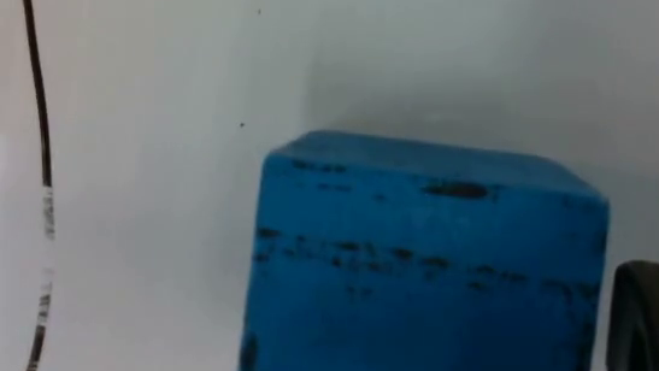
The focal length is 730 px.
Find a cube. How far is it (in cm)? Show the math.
Location: (422, 264)
Edge pixels: (253, 253), (599, 294)
Size in pixels = sqrt((599 - 253)**2 + (294 - 253)**2) = 348 px
Real size ~ 4.9 cm
Depth = focal length * real size / size in pixels = 730 * 4.9 / 348 = 10.3 cm
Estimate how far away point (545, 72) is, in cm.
15.2
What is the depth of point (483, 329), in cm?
10.4
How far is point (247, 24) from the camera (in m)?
0.157
